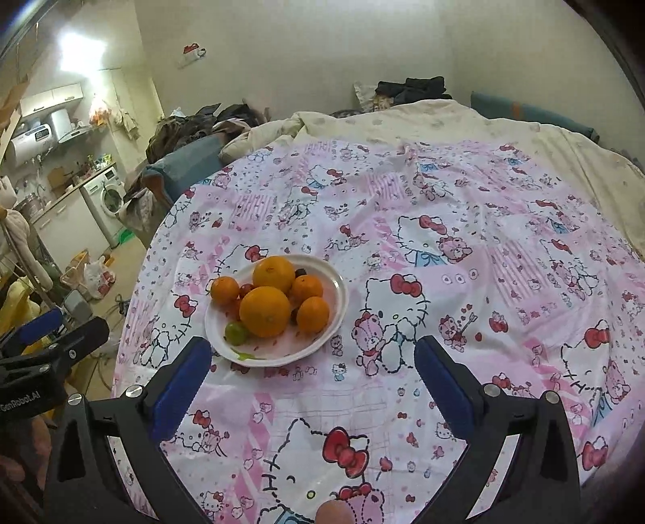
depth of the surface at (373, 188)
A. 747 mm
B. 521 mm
B
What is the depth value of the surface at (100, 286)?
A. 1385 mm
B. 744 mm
A
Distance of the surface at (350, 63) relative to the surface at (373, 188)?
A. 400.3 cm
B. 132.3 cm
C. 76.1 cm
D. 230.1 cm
B
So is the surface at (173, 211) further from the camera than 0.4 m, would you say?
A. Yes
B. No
A
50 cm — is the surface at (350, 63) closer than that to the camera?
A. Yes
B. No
B
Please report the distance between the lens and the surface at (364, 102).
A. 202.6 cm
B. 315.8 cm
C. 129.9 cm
C
